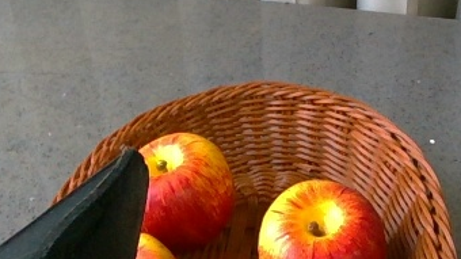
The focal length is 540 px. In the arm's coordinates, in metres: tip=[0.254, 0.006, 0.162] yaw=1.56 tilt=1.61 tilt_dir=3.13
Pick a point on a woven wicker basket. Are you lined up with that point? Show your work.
Woven wicker basket: at (430, 197)
Spot straight below the gripper: below the image
Offset right in the image ≈ 0.067 m
Offset up in the image ≈ 0.166 m
Image right, in the arm's axes = (cos(yaw), sin(yaw)) = (cos(1.56), sin(1.56)) = (0.011, 1.000)
Image up, in the arm's axes = (-sin(yaw), cos(yaw)) = (-1.000, 0.011)
Move = offset right · image right + offset up · image up = 0.067 · (0.011, 1.000) + 0.166 · (-1.000, 0.011) = (-0.165, 0.069) m
Target = tip + move = (0.254, 0.006) + (-0.165, 0.069) = (0.089, 0.075) m
Distance to move = √((-0.165)² + 0.069²) = 0.179 m
Lined up (within 0.02 m)? 0.179 ≥ 0.02, so no
